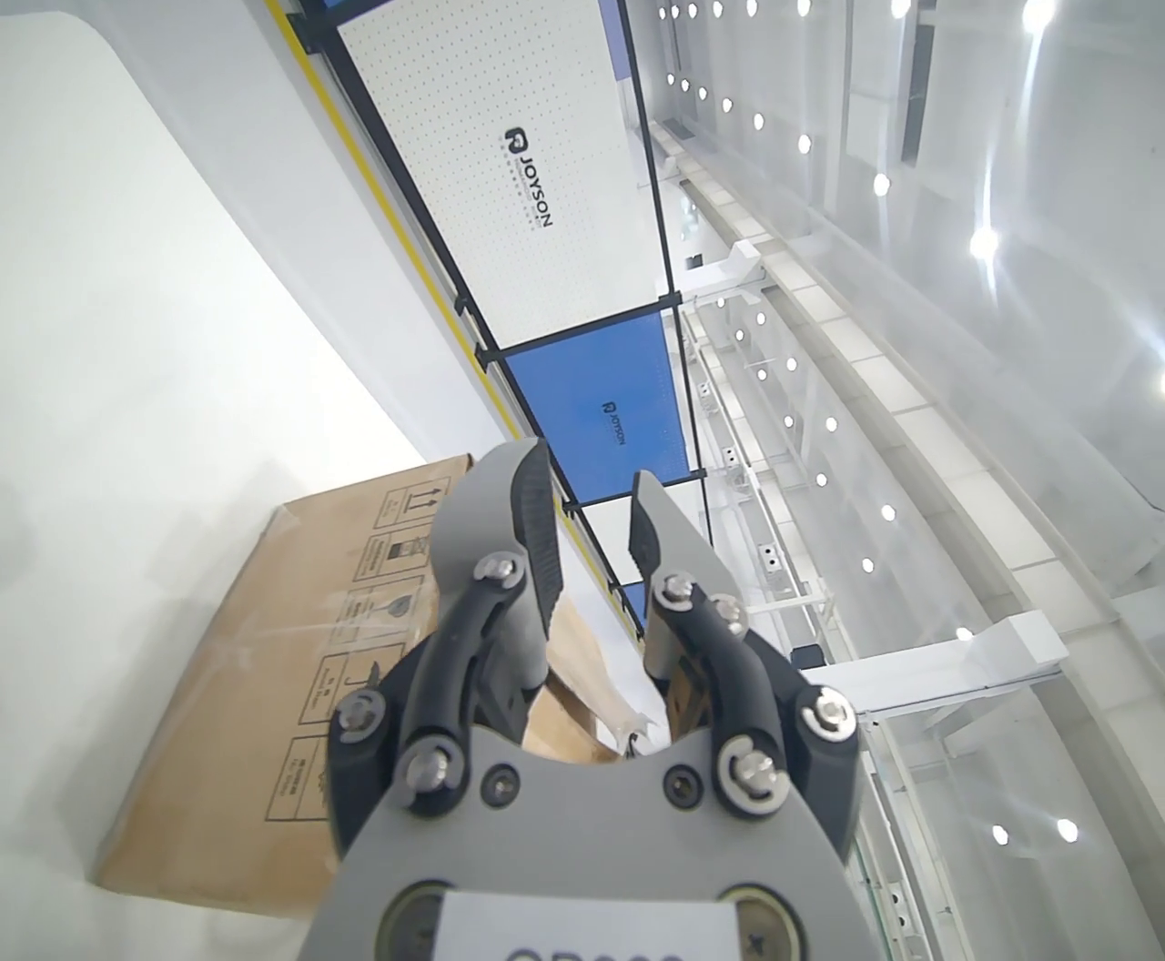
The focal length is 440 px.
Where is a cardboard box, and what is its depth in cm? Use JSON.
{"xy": [224, 819], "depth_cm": 16.9}
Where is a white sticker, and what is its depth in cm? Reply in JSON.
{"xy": [479, 925], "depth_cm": 4.7}
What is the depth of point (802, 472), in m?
7.724
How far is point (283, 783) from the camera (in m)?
0.172
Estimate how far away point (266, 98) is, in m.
1.201
